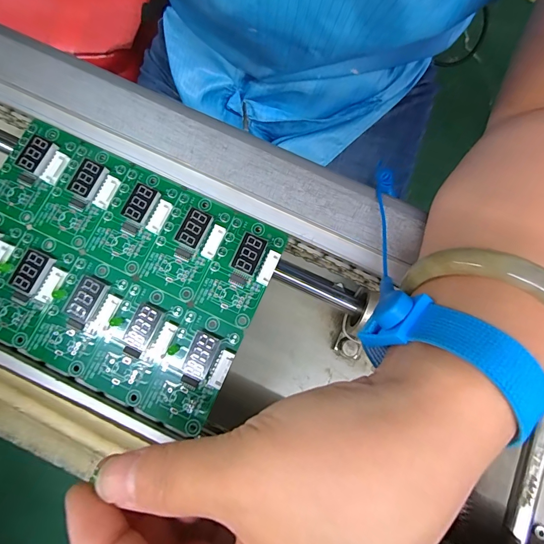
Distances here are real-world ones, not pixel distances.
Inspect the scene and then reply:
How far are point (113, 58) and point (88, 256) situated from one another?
20.12 inches

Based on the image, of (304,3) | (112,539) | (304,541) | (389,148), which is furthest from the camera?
(389,148)

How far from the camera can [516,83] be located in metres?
0.205

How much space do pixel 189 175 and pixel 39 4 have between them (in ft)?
1.980

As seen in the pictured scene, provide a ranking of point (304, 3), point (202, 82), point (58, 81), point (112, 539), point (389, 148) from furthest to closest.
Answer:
point (389, 148)
point (202, 82)
point (58, 81)
point (304, 3)
point (112, 539)

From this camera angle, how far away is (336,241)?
209 millimetres

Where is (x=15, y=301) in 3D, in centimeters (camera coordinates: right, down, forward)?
(-14.9, 1.5, 20.4)

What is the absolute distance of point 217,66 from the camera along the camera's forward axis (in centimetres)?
31.8

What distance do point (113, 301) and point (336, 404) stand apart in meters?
0.143

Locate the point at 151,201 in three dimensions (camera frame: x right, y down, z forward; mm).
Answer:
(-73, -44, 206)

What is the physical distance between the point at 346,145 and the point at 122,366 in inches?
11.92

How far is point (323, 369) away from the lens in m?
0.314

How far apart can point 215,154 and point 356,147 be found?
0.220 m

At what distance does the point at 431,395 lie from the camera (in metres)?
0.114

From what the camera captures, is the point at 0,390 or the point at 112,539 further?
the point at 0,390

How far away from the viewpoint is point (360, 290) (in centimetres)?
30.2

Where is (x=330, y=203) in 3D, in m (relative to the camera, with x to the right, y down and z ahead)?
(0.035, -0.043, 0.206)

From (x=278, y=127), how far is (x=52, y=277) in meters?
0.270

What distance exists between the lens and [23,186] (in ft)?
0.688

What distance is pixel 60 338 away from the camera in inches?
8.04

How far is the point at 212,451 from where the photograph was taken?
11.6cm

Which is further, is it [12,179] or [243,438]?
[12,179]
